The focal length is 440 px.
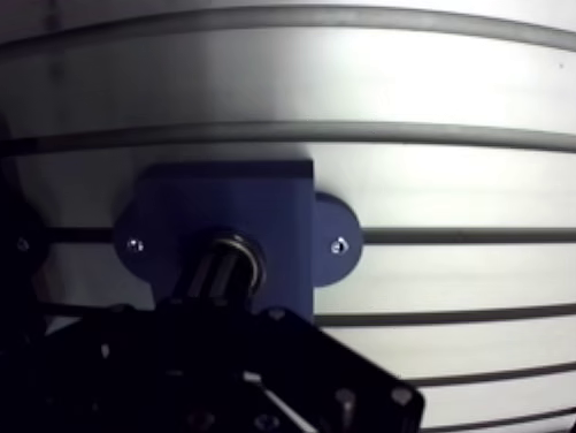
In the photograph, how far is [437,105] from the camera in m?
0.179

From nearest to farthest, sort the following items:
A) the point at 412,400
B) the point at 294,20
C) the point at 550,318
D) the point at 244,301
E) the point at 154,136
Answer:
the point at 412,400, the point at 244,301, the point at 294,20, the point at 154,136, the point at 550,318

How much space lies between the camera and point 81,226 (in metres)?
0.211

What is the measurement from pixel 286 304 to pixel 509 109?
0.135 m

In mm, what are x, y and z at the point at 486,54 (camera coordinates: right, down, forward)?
(86, -71, 168)

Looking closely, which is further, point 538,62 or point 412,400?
point 538,62

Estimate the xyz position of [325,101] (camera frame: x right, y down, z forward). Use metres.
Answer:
(0.016, -0.048, 0.181)

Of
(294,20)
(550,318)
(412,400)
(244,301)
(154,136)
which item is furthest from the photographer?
(550,318)

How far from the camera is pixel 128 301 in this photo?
0.752 ft

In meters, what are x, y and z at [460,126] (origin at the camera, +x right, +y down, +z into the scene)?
(0.079, -0.042, 0.188)

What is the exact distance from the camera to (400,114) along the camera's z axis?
18.1 centimetres

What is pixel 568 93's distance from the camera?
0.562ft

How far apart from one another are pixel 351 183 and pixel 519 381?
0.590ft

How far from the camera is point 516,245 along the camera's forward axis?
20.6 centimetres

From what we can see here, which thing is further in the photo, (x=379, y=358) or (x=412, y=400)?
(x=379, y=358)

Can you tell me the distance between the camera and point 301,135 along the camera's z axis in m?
0.193

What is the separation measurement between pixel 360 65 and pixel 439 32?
38 millimetres

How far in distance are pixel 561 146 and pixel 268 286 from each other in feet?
0.523

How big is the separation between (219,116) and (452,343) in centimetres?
17.5

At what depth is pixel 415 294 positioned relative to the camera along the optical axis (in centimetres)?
21.9

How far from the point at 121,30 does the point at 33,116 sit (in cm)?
6.2

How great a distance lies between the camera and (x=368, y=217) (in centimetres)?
20.2
